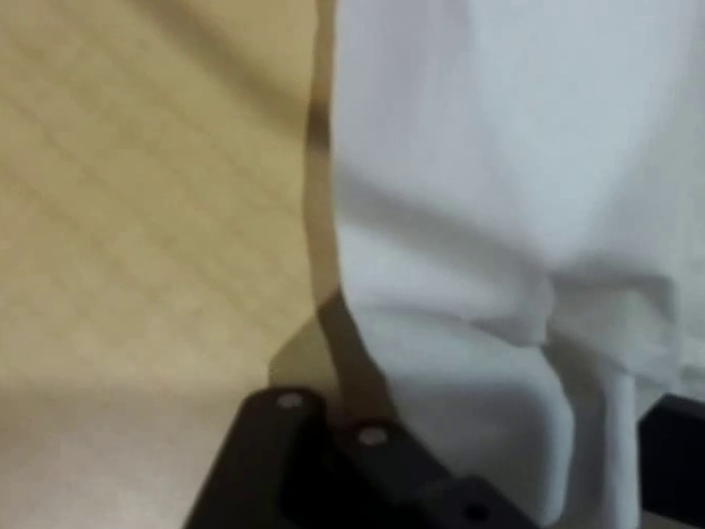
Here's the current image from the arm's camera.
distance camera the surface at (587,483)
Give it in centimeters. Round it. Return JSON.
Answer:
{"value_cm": 10}
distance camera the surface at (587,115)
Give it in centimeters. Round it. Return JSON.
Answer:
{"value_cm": 13}
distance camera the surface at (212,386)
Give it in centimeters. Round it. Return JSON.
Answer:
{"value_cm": 15}
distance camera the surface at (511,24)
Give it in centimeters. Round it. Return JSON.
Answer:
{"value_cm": 13}
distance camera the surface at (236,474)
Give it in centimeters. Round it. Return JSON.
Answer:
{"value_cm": 11}
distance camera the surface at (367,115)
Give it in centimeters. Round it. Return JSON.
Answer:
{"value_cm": 13}
